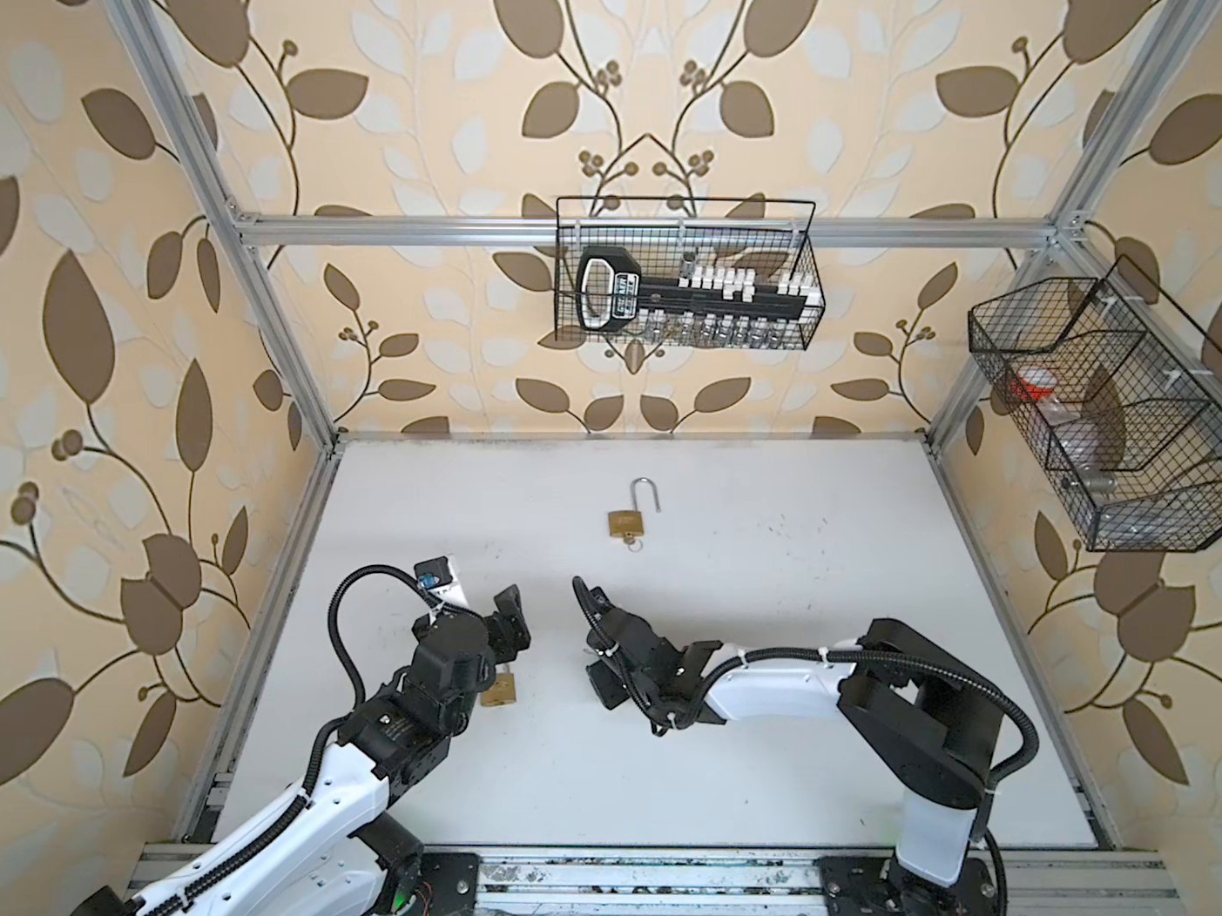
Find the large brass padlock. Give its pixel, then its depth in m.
(622, 521), 1.084 m
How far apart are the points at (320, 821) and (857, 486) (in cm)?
97.8
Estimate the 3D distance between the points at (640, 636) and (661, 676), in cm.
5.0
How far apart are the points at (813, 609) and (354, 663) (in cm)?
67.1
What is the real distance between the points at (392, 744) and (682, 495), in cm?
69.4
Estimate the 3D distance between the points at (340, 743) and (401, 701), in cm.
7.2
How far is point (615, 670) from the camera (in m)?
0.711
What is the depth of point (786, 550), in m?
1.060
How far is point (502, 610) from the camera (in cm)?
73.1
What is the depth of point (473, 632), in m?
0.610
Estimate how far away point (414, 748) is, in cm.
56.8
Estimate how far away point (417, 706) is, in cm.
61.0
